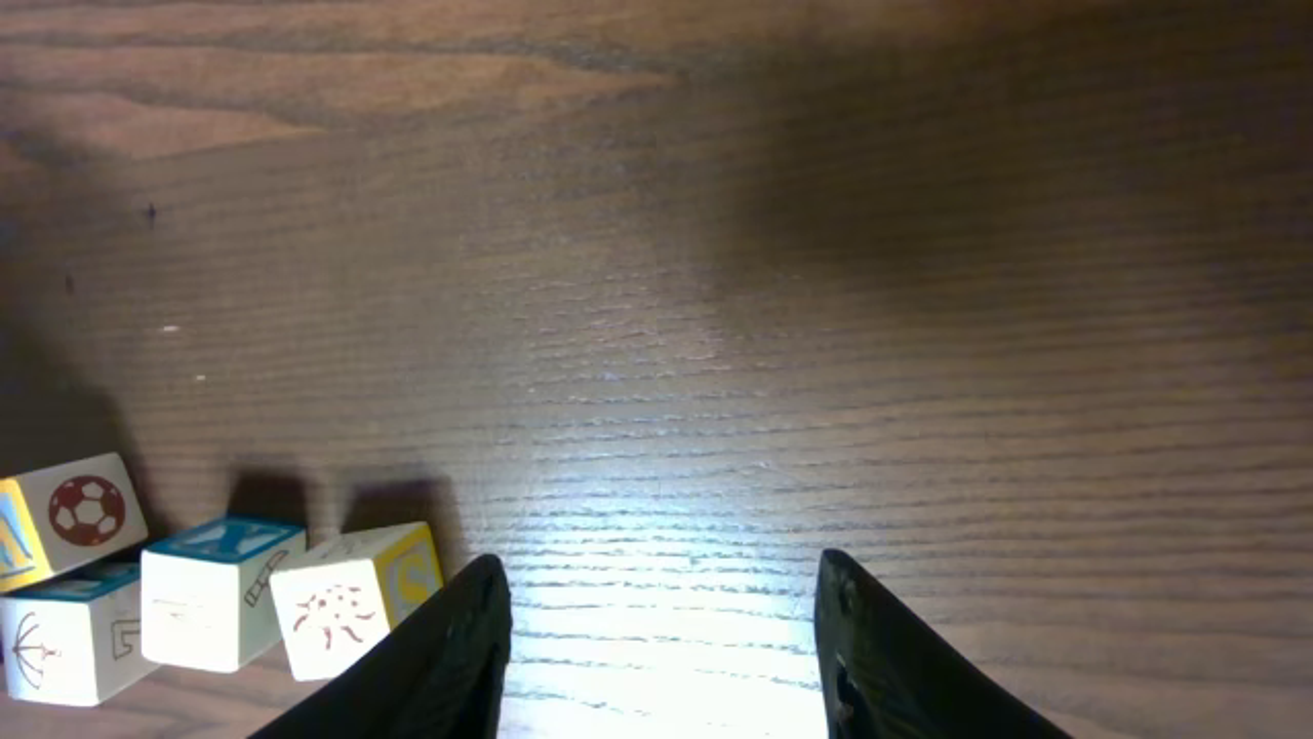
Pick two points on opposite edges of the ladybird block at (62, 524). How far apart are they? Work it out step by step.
True size: about 2.9 cm
Opposite edges: (45, 468), (75, 567)
Size in pixels = sqrt((75 - 45)^2 + (567 - 468)^2) = 103 px
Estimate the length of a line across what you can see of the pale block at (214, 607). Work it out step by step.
True size: about 4.3 cm
Opposite edges: (206, 670), (228, 517)
Size in pixels = sqrt((228 - 206)^2 + (670 - 517)^2) = 155 px
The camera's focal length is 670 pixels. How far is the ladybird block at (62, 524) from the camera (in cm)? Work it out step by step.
Distance = focal length * true size / size in pixels = 670 * 2.9 / 103 = 18.9 cm
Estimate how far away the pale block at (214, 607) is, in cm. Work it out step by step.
Distance = focal length * true size / size in pixels = 670 * 4.3 / 155 = 18.6 cm
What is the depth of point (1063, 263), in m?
0.163
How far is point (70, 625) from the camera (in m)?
0.186
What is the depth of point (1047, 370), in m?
0.165
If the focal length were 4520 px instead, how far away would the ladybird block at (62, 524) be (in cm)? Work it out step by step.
Distance = focal length * true size / size in pixels = 4520 * 2.9 / 103 = 127.3 cm
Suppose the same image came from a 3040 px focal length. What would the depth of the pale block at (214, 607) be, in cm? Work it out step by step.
Distance = focal length * true size / size in pixels = 3040 * 4.3 / 155 = 84.3 cm
